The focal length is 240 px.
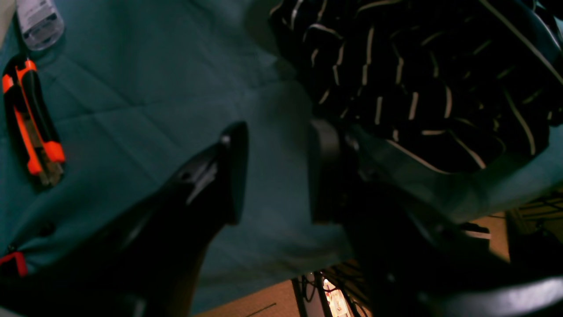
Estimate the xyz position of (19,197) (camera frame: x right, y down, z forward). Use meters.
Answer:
(-0.246, 0.034, 0.215)

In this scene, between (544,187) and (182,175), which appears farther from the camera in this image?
(544,187)

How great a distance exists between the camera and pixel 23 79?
0.237 m

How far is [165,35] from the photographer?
271 millimetres

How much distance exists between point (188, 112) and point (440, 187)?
26.3 centimetres

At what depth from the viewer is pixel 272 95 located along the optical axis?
10.03 inches

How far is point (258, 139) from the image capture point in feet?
0.789

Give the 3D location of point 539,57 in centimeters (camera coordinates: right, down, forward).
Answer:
(16.5, -6.7, 15.2)

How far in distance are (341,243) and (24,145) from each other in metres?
0.314

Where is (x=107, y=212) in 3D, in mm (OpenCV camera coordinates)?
(-162, 47, 215)

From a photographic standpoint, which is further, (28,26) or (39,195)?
(28,26)

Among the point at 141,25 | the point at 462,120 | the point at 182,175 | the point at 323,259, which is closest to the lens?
the point at 182,175

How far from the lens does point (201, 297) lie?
210mm

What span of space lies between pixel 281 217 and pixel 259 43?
0.638 feet

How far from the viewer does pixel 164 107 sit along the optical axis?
24.7 centimetres

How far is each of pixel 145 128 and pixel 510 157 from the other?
374mm

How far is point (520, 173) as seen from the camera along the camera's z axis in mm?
240

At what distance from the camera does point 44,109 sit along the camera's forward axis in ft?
0.770

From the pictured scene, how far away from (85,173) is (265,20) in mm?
250

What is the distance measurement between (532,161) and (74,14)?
21.02 inches

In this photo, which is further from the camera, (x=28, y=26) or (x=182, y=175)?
(x=28, y=26)

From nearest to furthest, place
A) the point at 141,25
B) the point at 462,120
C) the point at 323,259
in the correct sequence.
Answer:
the point at 462,120 < the point at 323,259 < the point at 141,25

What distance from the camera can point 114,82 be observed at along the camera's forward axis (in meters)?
0.253
